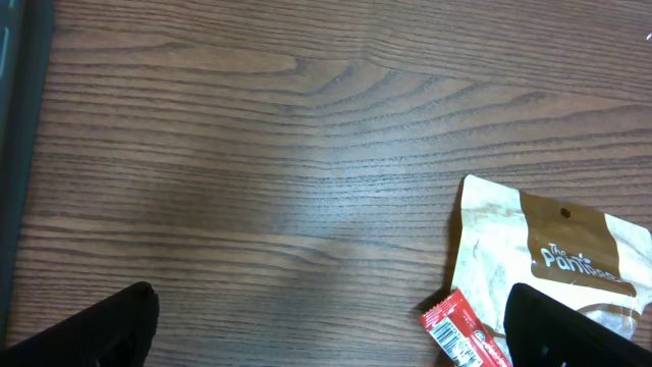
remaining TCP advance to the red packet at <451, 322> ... 8.1 centimeters
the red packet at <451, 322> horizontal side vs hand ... right
